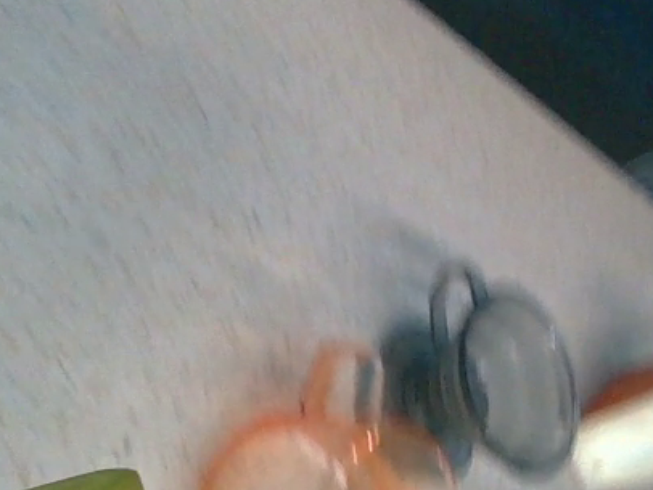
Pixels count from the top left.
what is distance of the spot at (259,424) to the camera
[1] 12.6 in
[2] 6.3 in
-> [1] 12.6 in
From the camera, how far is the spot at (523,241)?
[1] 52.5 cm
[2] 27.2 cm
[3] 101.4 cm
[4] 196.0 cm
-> [1] 52.5 cm
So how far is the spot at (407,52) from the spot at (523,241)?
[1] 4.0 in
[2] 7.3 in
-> [2] 7.3 in
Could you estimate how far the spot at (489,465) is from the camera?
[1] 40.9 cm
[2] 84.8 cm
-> [1] 40.9 cm
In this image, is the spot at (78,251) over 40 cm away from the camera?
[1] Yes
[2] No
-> [2] No
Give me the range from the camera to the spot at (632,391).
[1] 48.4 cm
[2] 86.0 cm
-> [1] 48.4 cm
